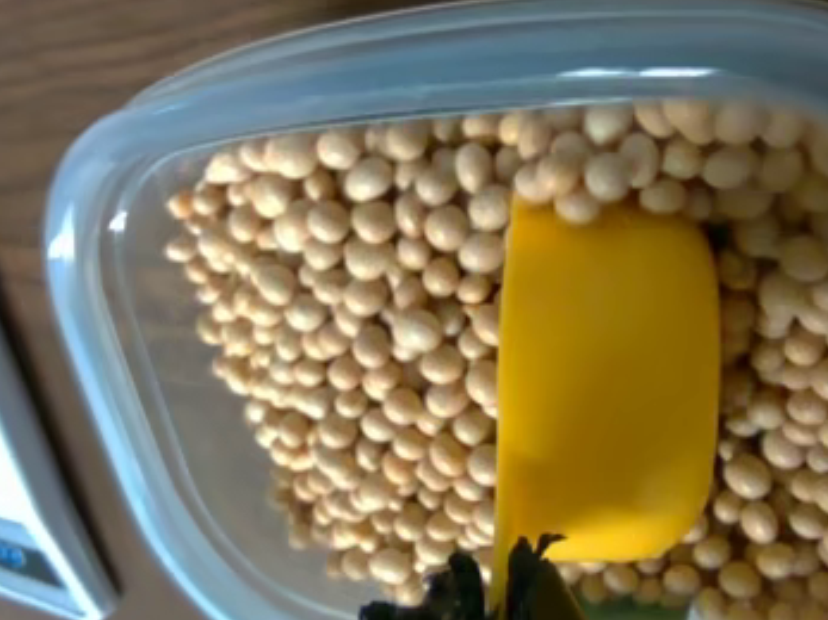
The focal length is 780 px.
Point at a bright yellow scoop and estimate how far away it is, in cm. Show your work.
Location: (609, 292)
Edge pixels: (498, 393), (716, 398)
Apparent size = √((716 - 498)² + (398 - 393)²) = 218 px
Physical size ≈ 3.1 cm
Distance from the camera = focal length · physical size / apparent size = 780 · 3.1 / 218 = 11.1 cm
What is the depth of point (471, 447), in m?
0.14
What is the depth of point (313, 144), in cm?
13.2
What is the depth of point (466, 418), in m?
0.14
